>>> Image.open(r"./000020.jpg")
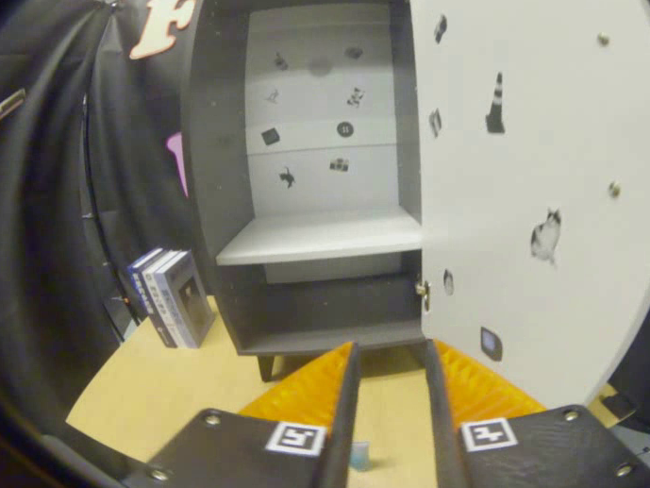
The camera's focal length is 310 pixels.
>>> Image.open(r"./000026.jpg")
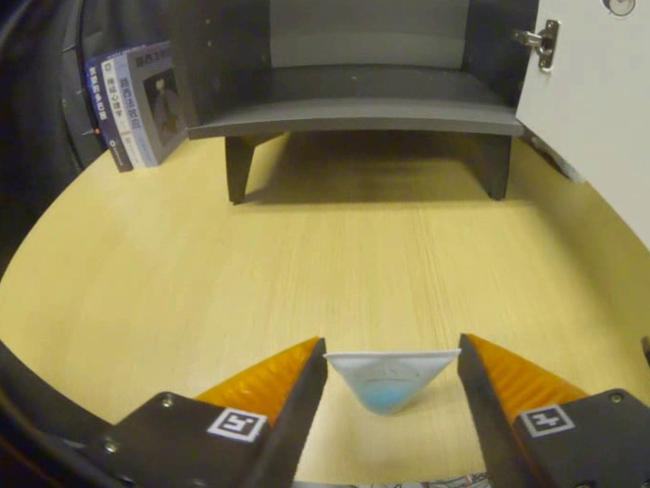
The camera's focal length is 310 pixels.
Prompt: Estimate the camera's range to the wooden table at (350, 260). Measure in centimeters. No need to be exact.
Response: 29 cm

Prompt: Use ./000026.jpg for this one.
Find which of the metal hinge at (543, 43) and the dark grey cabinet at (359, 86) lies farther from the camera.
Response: the dark grey cabinet

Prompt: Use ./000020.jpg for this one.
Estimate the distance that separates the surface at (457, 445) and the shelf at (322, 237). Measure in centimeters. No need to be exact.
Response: 46 cm

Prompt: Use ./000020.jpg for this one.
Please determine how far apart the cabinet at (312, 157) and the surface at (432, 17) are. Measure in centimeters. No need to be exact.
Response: 44 cm

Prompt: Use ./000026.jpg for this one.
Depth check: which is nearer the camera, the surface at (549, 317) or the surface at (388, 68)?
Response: the surface at (549, 317)

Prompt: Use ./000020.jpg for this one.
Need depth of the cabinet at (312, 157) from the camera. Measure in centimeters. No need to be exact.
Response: 67 cm

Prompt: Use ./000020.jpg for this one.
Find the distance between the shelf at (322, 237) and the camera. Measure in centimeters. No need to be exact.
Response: 52 cm

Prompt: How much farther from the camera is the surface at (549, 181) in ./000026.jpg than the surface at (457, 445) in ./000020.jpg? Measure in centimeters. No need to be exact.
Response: 28 cm

